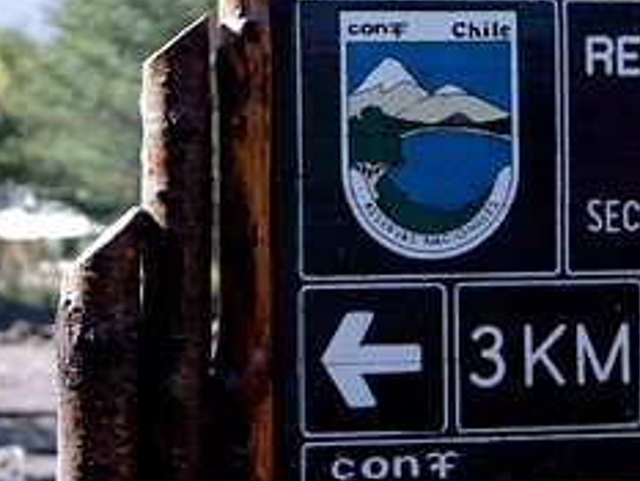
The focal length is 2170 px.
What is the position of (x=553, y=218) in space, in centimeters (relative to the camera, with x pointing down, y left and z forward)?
(-6, -64, 598)

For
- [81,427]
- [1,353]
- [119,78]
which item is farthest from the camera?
[119,78]

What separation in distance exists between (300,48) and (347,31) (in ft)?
0.44

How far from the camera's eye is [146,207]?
5850 mm

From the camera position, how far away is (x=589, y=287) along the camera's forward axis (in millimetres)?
5989

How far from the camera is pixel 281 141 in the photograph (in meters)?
5.81

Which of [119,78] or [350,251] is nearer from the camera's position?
[350,251]

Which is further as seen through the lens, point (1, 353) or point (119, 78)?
point (119, 78)

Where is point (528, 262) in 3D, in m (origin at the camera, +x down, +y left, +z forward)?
(0.06, -0.57, 5.95)

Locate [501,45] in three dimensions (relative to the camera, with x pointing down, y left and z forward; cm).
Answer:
(-53, -49, 596)

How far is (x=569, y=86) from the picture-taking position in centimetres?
601

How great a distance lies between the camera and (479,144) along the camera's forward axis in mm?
5943

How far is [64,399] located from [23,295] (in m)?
60.7

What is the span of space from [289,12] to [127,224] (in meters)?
0.71

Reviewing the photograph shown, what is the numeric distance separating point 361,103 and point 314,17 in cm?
26

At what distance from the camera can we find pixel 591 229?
6001 millimetres

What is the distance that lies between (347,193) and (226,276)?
39 centimetres

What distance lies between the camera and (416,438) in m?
5.86

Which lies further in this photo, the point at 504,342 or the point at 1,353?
the point at 1,353

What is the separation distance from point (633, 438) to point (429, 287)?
712 millimetres

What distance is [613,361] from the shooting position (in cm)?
600

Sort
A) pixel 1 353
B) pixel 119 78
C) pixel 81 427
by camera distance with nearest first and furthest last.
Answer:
pixel 81 427 → pixel 1 353 → pixel 119 78

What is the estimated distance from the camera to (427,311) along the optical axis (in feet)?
19.3
